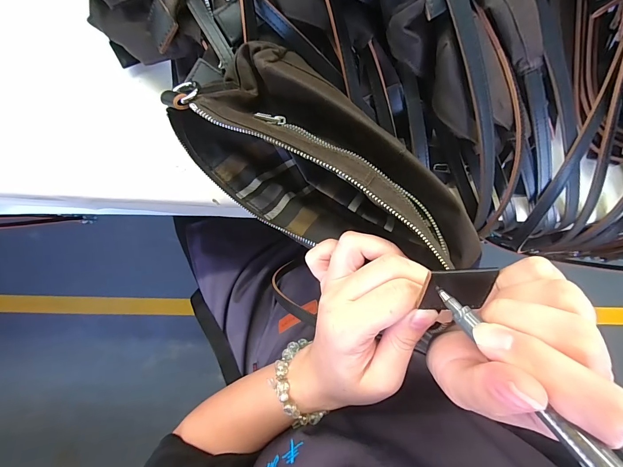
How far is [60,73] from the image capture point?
466 mm

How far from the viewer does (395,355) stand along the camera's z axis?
0.567ft

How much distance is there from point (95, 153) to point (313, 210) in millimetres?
482

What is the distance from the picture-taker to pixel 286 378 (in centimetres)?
24.2

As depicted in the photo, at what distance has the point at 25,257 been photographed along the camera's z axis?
1.055 m

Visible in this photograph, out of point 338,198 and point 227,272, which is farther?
point 227,272

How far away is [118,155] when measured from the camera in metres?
0.583

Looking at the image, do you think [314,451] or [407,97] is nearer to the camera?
[314,451]

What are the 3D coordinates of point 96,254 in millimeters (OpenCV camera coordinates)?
(-809, 79, 1202)

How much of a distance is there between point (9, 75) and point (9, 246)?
0.914 metres

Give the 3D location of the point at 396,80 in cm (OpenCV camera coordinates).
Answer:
(7.0, -12.5, 26.2)

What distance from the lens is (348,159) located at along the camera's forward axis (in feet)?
0.631

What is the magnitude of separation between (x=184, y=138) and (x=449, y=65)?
0.193 m

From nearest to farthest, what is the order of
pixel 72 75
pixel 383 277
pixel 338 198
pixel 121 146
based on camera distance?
pixel 383 277
pixel 338 198
pixel 72 75
pixel 121 146

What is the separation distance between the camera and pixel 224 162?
0.243 metres

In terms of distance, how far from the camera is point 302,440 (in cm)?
22.9

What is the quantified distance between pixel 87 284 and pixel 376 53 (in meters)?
1.306

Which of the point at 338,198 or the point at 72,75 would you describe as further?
the point at 72,75

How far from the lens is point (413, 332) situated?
16.8 cm

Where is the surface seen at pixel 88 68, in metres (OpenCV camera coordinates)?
(-0.355, -0.263, 0.509)

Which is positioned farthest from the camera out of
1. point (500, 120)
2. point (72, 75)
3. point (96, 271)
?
point (96, 271)

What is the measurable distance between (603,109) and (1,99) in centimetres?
60.4

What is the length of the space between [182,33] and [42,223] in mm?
552
